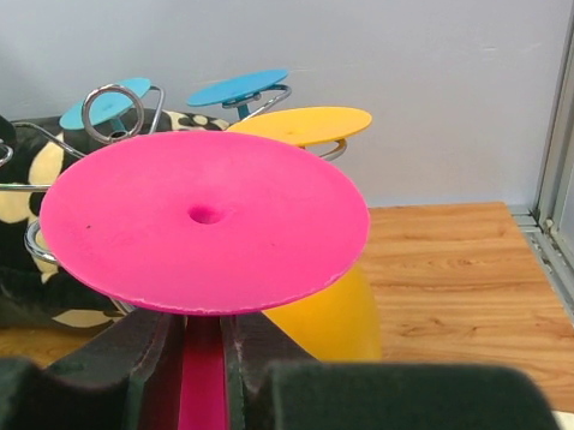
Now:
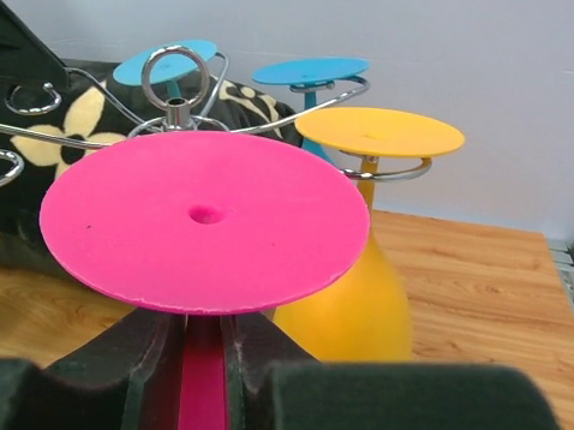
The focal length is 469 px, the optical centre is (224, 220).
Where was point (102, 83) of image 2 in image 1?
[60, 135]
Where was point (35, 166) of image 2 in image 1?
[6, 223]
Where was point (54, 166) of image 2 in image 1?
[25, 220]
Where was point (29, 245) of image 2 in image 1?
[15, 301]
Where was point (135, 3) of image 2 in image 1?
[81, 56]
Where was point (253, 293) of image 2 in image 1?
moved
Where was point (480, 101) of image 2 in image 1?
[418, 89]
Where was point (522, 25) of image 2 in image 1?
[438, 15]
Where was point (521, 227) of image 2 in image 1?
[483, 199]
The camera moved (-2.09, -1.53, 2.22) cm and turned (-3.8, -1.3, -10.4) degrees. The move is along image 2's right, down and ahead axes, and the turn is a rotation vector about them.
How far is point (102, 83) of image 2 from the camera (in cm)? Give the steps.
Match in image 1: (60, 135)
Lens distortion: small
Corrected for the turn = (60, 135) rotated by (3.8, 1.3, 10.4) degrees = (90, 76)
Disparity in x = 90 - 102 = -12 px
Pixels from centre = 90 - 224 = -134 px
Depth = (focal length · move right - pixels from centre · move ahead) / disparity = (469 · (-2.09) - (-134) · 2.22) / (-12) = (-980.21 - (-297.48)) / (-12) = -682.73 / (-12) = 56.9 cm
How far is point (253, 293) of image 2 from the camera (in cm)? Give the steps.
Match in image 1: it moved, so can't triangulate
Depth by eye ≈ 8.5 cm
